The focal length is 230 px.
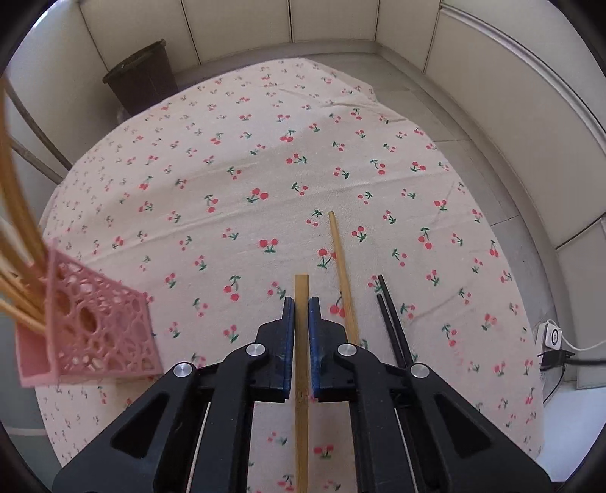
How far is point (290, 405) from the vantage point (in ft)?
0.414

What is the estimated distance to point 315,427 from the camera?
0.390 feet

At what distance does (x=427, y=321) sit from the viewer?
0.142 meters

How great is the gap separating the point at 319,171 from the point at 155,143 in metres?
0.203

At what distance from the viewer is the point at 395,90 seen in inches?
26.66

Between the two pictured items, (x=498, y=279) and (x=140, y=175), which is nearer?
(x=498, y=279)

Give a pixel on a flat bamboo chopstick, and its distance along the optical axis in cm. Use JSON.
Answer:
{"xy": [302, 417], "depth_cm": 10.4}

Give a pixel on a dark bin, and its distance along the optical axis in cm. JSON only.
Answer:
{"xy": [140, 83], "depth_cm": 47.3}

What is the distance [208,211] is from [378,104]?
0.226m

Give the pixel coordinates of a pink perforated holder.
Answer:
(95,326)

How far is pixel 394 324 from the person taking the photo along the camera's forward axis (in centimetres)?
14.3

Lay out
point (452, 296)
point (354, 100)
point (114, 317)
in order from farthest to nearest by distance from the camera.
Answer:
point (354, 100) → point (452, 296) → point (114, 317)

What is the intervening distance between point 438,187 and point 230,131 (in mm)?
212

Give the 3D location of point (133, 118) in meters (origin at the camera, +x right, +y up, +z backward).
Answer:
(-0.271, 0.206, -0.256)

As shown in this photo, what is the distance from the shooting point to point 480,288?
14.7 centimetres

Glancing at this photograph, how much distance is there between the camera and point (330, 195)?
0.183 m

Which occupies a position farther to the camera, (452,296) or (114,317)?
(452,296)

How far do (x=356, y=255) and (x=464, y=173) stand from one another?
23.10 inches

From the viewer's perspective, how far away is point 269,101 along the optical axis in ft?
0.762

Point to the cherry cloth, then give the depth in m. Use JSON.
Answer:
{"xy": [246, 171], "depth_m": 0.192}

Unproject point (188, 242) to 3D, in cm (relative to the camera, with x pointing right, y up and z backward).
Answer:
(-9.4, 0.4, -17.4)
